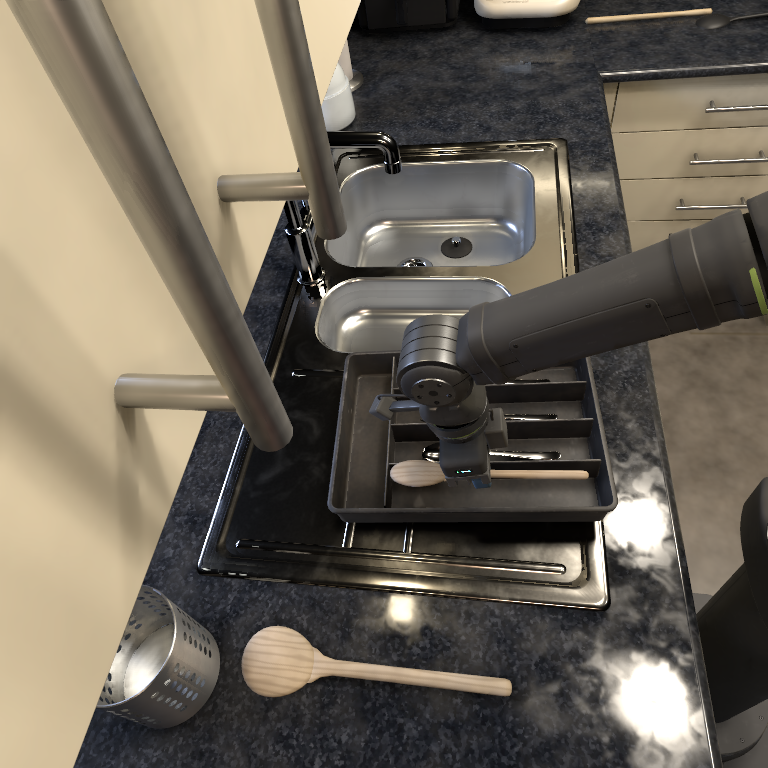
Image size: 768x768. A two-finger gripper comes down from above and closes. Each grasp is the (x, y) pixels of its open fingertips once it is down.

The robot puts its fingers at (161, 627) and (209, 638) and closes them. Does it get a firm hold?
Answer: Yes

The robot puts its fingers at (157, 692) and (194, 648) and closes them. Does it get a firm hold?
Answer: No

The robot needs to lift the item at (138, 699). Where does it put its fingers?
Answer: [[171, 630], [197, 619]]

